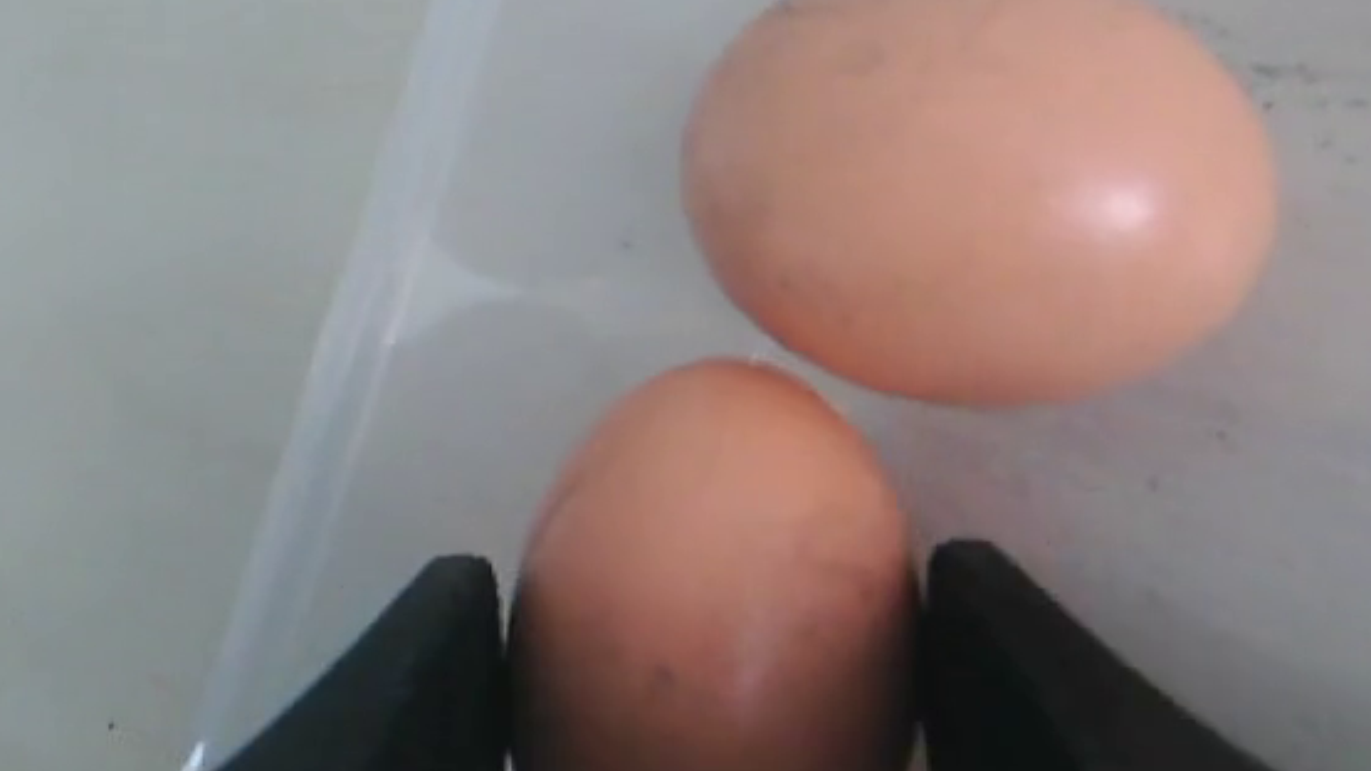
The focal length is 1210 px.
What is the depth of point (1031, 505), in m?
0.130
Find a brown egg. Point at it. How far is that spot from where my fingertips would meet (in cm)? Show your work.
Where the fingertips would meet: pixel (710, 645), depth ≈ 12.0 cm
Brown egg: pixel (981, 184), depth ≈ 9.7 cm
Ahead = object depth − fingertip depth = 9.7 − 12.0 = -2.3 cm
Right of the fingertips ≈ 2.1 cm
Down from the fingertips ≈ -4.3 cm
Distance = √(ahead² + right² + down²) = √((-2.3)² + 2.1² + (-4.3)²) = 5.3 cm
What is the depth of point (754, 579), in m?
0.097
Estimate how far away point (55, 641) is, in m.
0.265
